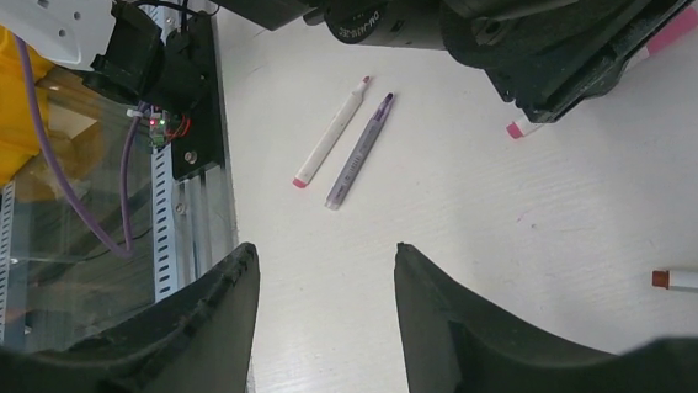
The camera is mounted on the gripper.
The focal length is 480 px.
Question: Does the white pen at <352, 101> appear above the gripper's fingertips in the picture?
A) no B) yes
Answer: B) yes

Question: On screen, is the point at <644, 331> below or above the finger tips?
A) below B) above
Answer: A) below

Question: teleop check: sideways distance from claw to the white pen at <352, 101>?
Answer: right: 18 mm

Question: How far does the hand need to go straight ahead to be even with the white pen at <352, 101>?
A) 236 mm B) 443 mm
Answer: A) 236 mm

